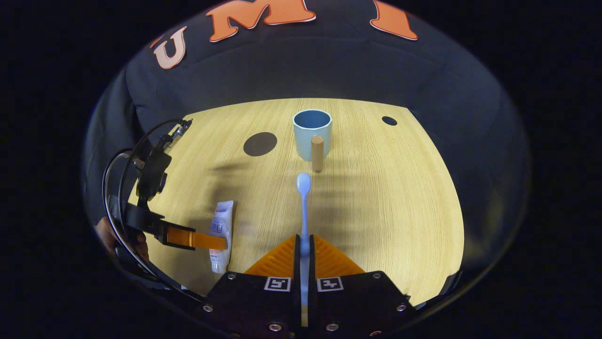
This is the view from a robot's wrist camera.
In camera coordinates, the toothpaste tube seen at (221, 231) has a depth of 224 mm.
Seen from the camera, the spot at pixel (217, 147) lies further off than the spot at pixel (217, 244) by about 205 mm.
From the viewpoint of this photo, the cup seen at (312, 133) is 267 mm away.
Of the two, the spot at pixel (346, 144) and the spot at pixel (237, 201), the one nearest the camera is the spot at pixel (237, 201).
